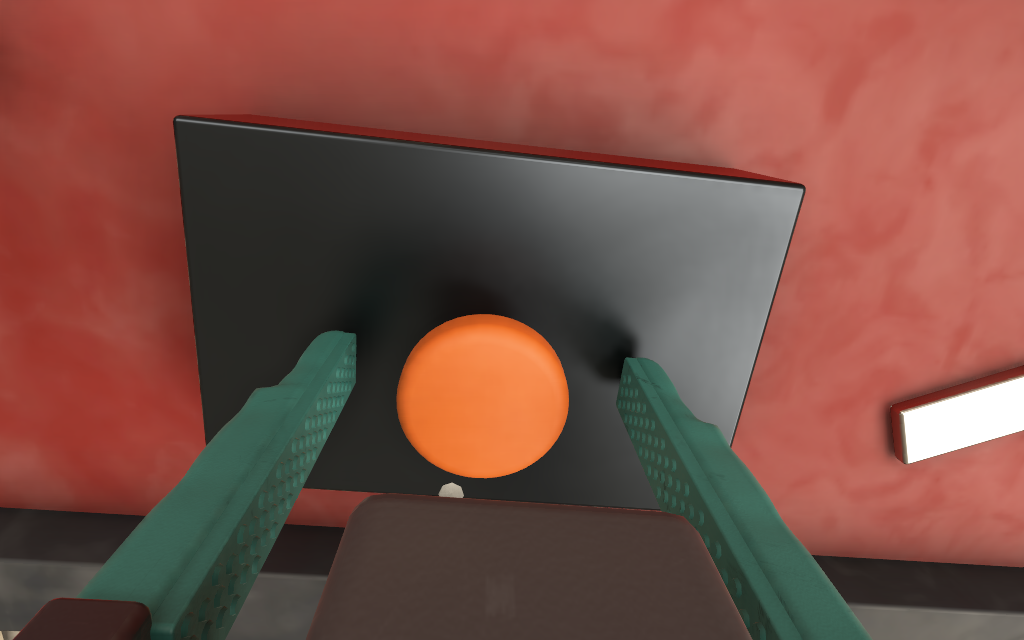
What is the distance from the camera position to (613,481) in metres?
0.194

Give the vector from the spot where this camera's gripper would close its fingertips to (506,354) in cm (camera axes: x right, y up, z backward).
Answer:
(0.5, 0.7, 3.7)

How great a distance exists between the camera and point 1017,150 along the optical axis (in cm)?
20.8

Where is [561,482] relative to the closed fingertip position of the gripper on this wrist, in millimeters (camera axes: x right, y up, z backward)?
(24, -42, -25)

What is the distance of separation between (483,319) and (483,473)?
0.041 metres

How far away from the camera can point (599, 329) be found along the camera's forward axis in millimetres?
173

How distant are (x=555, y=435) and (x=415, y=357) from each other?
0.041 meters

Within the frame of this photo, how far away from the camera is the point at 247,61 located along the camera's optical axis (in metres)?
0.187

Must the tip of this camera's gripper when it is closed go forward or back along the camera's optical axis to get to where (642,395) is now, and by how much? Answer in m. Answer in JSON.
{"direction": "back", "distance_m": 0.020}

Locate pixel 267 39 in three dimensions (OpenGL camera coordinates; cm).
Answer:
(-8.3, 9.5, -18.5)

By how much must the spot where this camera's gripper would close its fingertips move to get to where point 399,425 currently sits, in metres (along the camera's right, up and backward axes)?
(-0.031, -0.020, -0.015)

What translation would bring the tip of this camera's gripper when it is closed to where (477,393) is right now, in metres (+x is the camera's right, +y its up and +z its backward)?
(-0.002, -0.003, 0.033)

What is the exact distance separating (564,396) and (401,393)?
0.133ft

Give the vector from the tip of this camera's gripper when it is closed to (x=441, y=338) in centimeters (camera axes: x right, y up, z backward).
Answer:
(-1.0, 1.1, 3.7)

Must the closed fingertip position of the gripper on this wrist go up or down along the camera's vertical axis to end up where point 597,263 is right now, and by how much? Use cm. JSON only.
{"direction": "up", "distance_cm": 3.2}

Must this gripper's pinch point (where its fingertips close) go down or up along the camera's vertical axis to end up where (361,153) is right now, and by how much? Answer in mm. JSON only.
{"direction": "up", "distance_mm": 61}

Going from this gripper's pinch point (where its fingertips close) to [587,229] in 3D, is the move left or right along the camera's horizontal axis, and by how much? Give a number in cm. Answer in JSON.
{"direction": "right", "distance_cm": 2.9}

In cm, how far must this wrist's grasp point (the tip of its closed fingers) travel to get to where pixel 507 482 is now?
4.9

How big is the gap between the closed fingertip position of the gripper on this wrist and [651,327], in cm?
5.3

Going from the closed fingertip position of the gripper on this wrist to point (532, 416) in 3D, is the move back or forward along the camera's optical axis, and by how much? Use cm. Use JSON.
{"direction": "back", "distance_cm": 3.0}
